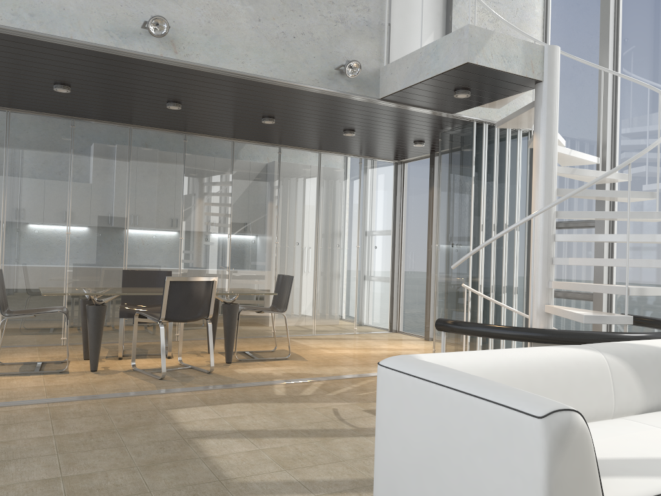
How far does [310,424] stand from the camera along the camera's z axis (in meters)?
3.88

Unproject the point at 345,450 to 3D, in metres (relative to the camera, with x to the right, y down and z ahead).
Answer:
(0.09, 1.19, 3.38)

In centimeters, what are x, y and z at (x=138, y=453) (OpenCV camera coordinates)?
(-108, 115, 321)

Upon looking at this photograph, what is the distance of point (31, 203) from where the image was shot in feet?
21.6

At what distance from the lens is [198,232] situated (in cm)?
750

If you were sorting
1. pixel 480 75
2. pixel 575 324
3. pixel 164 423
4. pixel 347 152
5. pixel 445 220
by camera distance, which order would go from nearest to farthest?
1. pixel 164 423
2. pixel 480 75
3. pixel 575 324
4. pixel 445 220
5. pixel 347 152

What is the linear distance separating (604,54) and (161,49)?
172 inches

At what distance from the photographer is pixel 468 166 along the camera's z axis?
247 inches

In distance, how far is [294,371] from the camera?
18.6 ft

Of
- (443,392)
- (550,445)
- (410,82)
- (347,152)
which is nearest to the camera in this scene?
(550,445)

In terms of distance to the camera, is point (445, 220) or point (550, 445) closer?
point (550, 445)

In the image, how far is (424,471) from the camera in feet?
7.04

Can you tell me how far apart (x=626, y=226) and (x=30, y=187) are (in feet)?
21.3

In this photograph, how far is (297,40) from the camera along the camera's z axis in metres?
5.16

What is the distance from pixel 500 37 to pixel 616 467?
3.57 meters

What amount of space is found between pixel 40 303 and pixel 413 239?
5.16 metres

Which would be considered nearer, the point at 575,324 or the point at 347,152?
the point at 575,324

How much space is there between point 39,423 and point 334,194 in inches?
217

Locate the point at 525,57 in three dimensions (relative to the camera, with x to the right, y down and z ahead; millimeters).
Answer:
(1624, -1586, 4777)

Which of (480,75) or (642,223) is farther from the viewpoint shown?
(642,223)

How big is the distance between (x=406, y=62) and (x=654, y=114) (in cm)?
247

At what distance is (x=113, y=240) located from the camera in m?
7.02

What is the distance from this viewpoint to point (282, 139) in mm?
7618
